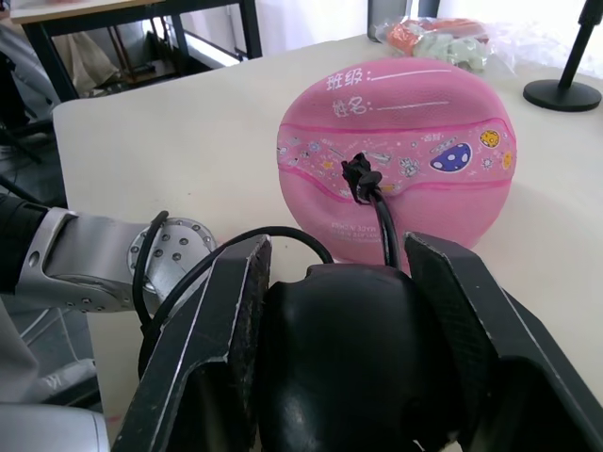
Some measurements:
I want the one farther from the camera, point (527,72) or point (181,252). Point (527,72).
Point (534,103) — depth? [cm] 51.6 cm.
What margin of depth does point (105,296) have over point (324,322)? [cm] 15.9 cm.
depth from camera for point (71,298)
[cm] 22.6 cm.
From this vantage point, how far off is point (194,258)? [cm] 22.8 cm.
